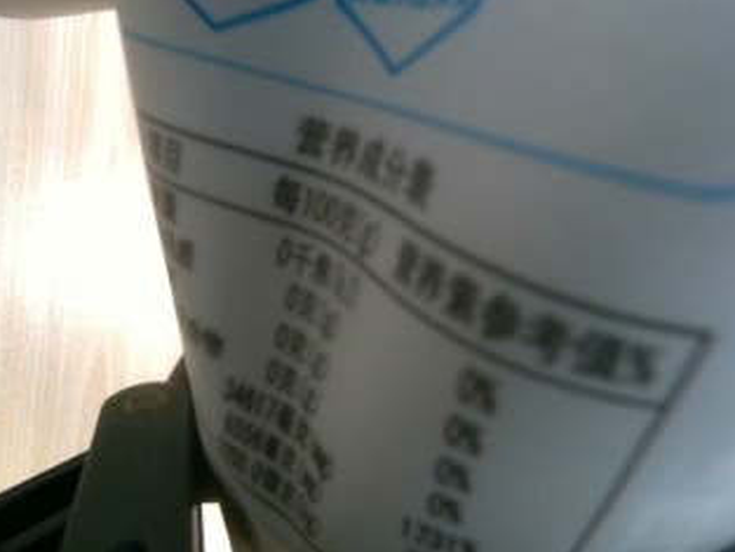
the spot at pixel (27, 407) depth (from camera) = 17.2 centimeters
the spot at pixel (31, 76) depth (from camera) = 16.6 centimeters
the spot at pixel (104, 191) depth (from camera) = 21.1 centimeters
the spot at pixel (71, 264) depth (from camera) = 19.3 centimeters
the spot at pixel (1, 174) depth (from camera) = 15.4 centimeters
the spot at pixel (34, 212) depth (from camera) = 17.0 centimeters
